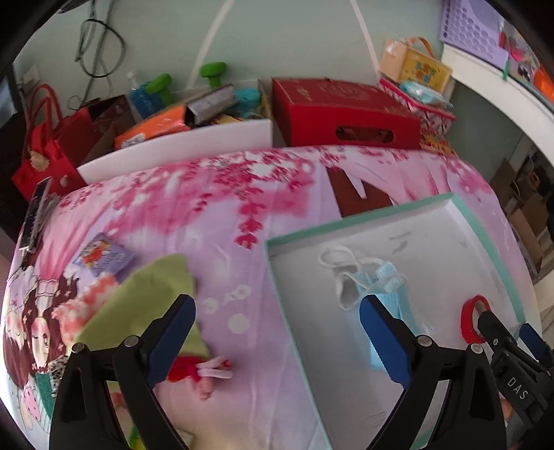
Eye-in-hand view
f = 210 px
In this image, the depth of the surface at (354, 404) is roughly 5.1 inches.
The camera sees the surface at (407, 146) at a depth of 16.0 inches.
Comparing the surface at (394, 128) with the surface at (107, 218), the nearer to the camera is the surface at (107, 218).
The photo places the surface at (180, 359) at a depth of 5.3 inches.
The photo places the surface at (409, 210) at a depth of 8.9 inches.
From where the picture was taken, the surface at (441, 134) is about 17.5 inches away.
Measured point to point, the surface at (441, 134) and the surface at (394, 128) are 10.2 inches apart.
